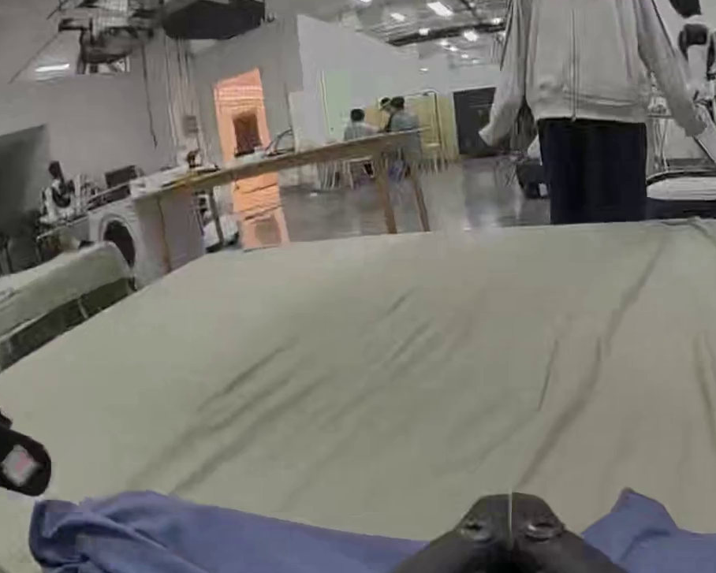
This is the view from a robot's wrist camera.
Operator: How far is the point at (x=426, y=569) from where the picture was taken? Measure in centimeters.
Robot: ~7.5 centimeters
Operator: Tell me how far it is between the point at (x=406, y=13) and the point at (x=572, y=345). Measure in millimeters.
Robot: ~8416 millimeters
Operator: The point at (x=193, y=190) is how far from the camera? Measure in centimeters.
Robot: ~253.3 centimeters
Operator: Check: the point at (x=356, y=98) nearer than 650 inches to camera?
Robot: Yes
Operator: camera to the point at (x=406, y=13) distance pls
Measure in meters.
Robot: ~7.236 meters
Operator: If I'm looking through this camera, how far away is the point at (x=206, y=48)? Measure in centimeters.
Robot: ~740.4 centimeters
